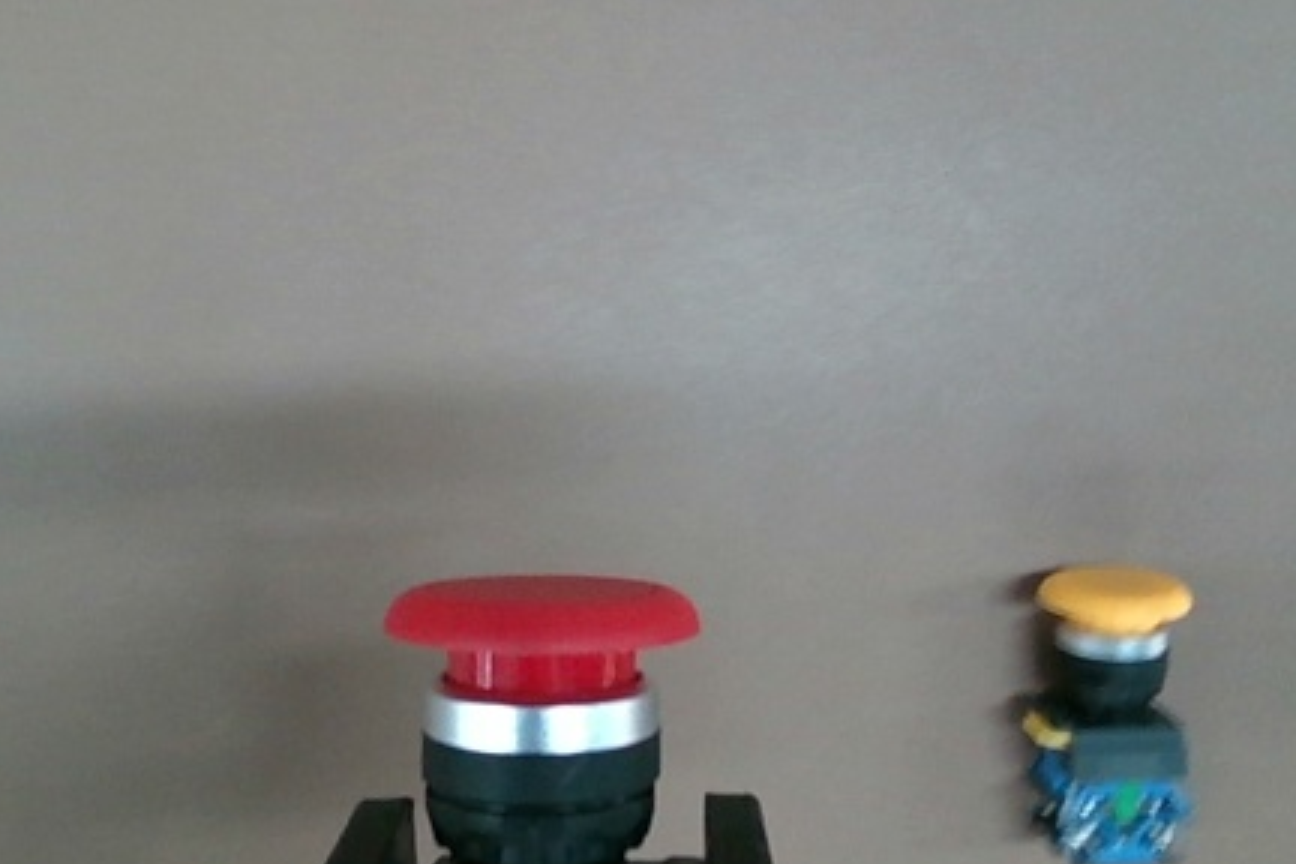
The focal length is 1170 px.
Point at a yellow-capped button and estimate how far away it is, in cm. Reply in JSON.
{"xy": [1120, 601], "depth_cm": 30.3}
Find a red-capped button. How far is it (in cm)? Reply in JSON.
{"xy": [526, 637], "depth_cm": 13.2}
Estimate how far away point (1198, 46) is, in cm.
31.9
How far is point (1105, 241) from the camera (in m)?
0.322
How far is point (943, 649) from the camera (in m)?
0.329
